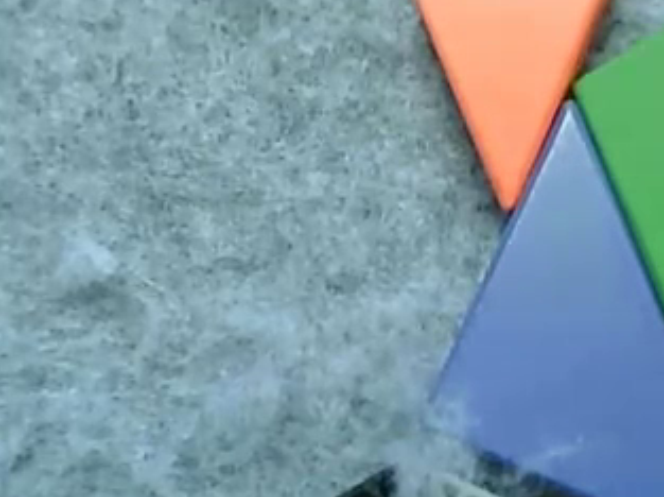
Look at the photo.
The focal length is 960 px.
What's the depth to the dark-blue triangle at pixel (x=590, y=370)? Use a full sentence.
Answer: Looking through the camera, the dark-blue triangle at pixel (x=590, y=370) is about 12 centimetres away.
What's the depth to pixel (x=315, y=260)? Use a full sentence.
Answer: Looking through the camera, pixel (x=315, y=260) is about 14 centimetres away.
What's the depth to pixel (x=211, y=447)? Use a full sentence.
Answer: Looking through the camera, pixel (x=211, y=447) is about 14 centimetres away.
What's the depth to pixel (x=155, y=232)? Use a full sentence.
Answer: Looking through the camera, pixel (x=155, y=232) is about 14 centimetres away.
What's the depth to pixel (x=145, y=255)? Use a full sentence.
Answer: Looking through the camera, pixel (x=145, y=255) is about 14 centimetres away.
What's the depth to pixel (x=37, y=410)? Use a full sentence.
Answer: Looking through the camera, pixel (x=37, y=410) is about 14 centimetres away.
